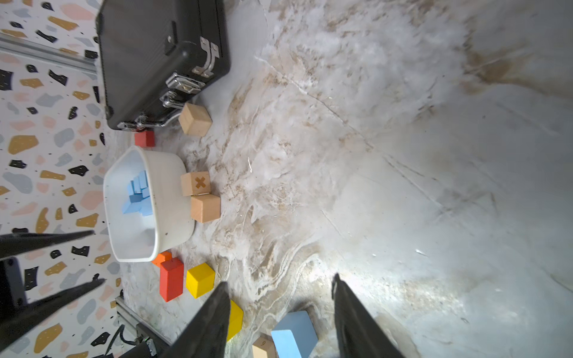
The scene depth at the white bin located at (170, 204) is 0.291 m.
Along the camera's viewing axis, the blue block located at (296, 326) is 0.196 m out.
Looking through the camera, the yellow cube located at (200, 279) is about 0.291 m away.
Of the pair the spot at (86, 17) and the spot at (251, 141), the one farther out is the spot at (86, 17).
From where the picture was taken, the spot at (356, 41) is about 0.166 m away.
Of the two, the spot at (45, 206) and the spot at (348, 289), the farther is the spot at (45, 206).
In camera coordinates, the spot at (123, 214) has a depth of 0.435 m.
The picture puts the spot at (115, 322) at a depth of 0.663 m.
